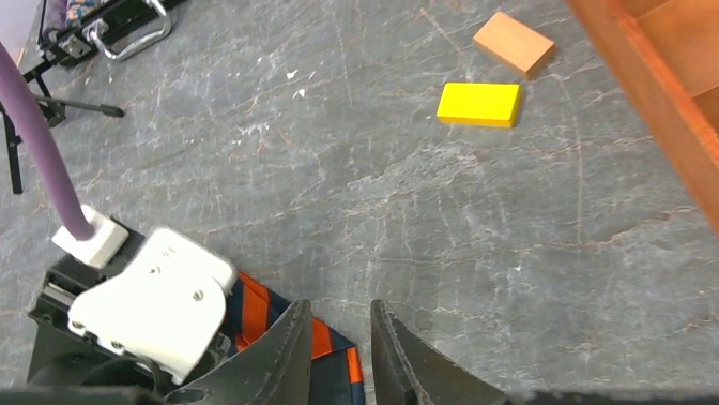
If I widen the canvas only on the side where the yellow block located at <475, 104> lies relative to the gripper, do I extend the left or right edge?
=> Right
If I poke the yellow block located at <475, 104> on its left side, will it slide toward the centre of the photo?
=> No
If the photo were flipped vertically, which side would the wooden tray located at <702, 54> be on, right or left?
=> Right
